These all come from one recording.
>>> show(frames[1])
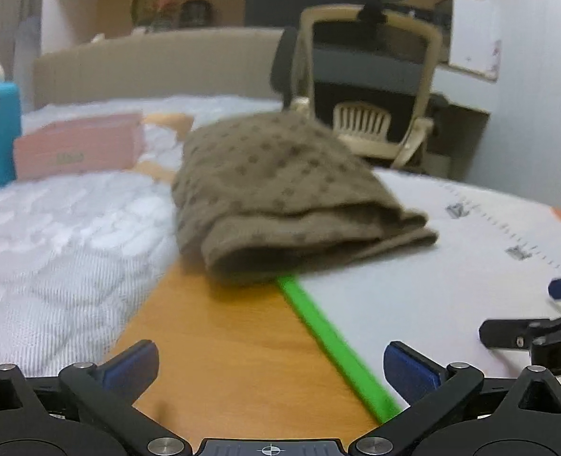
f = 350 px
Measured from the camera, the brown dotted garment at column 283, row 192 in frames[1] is 28 cm away.
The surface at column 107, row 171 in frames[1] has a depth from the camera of 46 cm.
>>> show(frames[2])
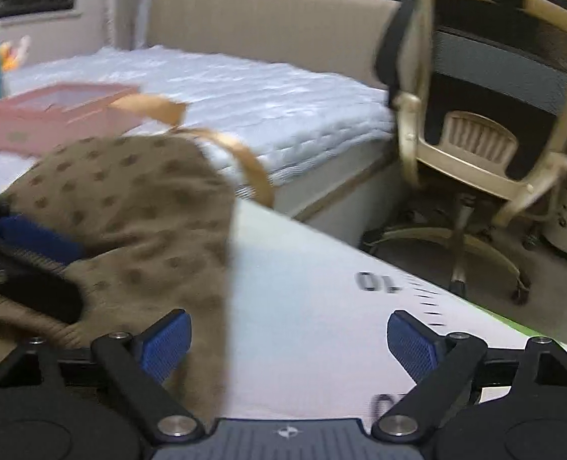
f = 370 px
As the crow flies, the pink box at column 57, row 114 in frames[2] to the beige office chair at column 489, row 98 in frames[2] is 89 cm.
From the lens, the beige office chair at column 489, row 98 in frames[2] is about 78 cm away.
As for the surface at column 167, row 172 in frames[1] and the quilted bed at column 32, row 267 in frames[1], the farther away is the surface at column 167, row 172 in frames[1].
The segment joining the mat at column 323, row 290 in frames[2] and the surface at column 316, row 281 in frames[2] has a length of 1 cm.
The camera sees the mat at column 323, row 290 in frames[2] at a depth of 24 cm.
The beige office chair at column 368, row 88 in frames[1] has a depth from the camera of 112 cm.
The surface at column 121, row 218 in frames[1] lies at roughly 33 cm from the camera.
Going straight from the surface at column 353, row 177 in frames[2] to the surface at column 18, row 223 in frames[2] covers 74 cm.
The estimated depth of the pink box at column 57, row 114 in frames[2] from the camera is 38 cm.
